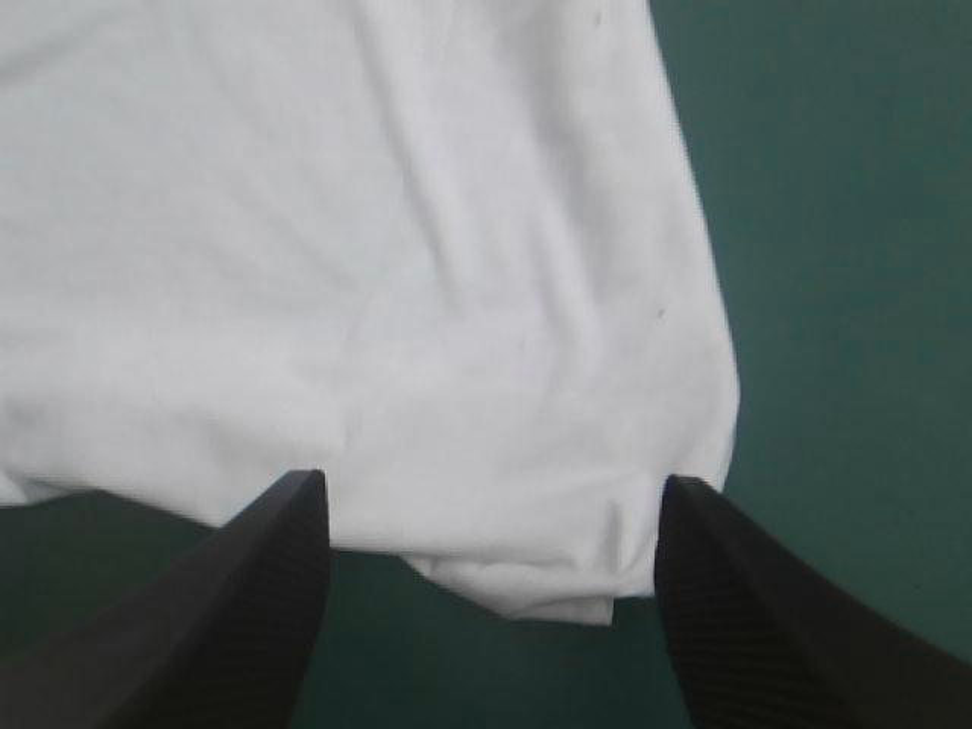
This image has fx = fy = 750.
Prompt: Relative to the hand, does the fabric at 380,243 fall on the left or right? Reply in plain English.
Response: Should be left.

Prompt: By how much should the gripper move forward to bring its tips level with the fabric at 380,243 (cm)? Reply in plain English.
Response: Approximately 18.9cm.

